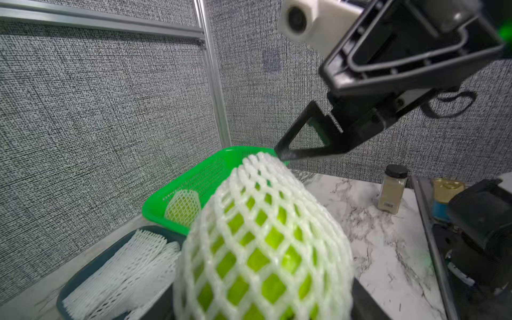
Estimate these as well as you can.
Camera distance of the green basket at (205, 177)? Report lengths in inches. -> 22.0 inches
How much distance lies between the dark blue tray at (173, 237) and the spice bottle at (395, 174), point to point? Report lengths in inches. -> 19.1 inches
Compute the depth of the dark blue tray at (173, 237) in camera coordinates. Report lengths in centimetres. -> 35.2 centimetres
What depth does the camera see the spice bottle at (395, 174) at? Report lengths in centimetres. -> 39.4 centimetres
